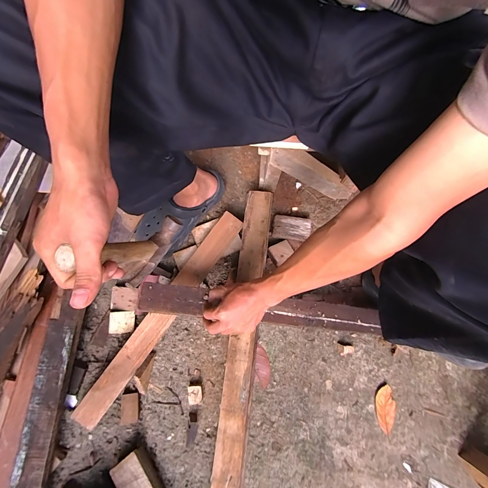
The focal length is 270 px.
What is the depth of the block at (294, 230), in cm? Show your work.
Edge pixels: (272, 226), (311, 231)
Real size ≈ 10.6 cm
Size in the image = √((311 − 272)² + (231 − 226)²) = 39 px
Distance from the camera = focal length × real size / size in the image = 270 × 10.6 / 39 = 73.4 cm
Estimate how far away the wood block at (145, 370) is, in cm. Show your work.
Edge pixels: (153, 350), (141, 395)
Real size ≈ 10.3 cm
Size in the image = √((153 − 141)² + (395 − 350)²) = 47 px
Distance from the camera = focal length × real size / size in the image = 270 × 10.3 / 47 = 59.2 cm
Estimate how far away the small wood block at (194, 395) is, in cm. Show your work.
Edge pixels: (194, 385), (194, 405)
Real size ≈ 4.6 cm
Size in the image = 405 − 385 = 20 px
Distance from the camera = focal length × real size / size in the image = 270 × 4.6 / 20 = 62.1 cm
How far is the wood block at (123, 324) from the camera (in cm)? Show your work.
Edge pixels: (108, 323), (134, 323)
Real size ≈ 6.3 cm
Size in the image = 134 − 108 = 26 px
Distance from the camera = focal length × real size / size in the image = 270 × 6.3 / 26 = 65.4 cm
